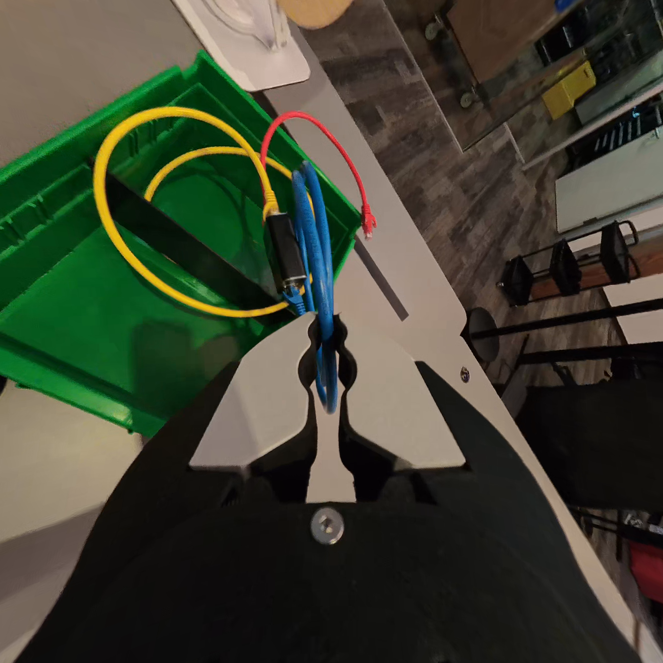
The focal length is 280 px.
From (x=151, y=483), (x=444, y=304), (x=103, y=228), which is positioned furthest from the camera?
(x=444, y=304)

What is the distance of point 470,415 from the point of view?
3.00 inches

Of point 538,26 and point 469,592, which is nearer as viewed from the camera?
point 469,592

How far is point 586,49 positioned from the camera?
10.465 feet

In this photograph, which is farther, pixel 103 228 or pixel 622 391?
pixel 622 391

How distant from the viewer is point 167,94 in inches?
9.27

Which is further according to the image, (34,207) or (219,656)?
(34,207)

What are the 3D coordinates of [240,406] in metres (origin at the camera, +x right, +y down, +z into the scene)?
(-0.026, 0.021, 0.079)

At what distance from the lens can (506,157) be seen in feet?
9.455

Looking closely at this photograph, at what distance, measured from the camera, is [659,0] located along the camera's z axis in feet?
10.863

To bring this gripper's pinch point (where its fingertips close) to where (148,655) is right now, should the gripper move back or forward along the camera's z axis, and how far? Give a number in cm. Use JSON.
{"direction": "back", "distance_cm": 10.8}

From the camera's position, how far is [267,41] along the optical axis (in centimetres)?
40.9

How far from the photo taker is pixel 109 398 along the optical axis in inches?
8.32

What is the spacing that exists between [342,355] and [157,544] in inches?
2.72

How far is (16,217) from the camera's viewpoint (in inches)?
7.15

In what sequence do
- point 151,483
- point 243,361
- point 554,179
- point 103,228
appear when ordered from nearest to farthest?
point 151,483 < point 243,361 < point 103,228 < point 554,179

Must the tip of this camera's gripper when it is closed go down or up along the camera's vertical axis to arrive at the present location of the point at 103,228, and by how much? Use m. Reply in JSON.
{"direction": "up", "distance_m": 0.091}

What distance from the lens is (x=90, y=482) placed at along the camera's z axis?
234mm

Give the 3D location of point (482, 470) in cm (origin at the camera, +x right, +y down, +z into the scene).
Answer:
(3.4, 3.1, 6.3)

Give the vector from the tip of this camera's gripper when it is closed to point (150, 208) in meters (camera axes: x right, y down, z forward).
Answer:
(-0.147, -0.094, 0.083)

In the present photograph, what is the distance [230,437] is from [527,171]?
167.17 inches

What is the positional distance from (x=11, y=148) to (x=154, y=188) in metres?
0.108

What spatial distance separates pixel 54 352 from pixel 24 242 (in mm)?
88

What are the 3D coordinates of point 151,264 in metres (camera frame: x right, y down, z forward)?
(-0.183, -0.068, 0.282)

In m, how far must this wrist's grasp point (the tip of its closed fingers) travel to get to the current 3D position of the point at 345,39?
2.369

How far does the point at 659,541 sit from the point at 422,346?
11.643ft

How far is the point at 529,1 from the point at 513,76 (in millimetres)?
1451
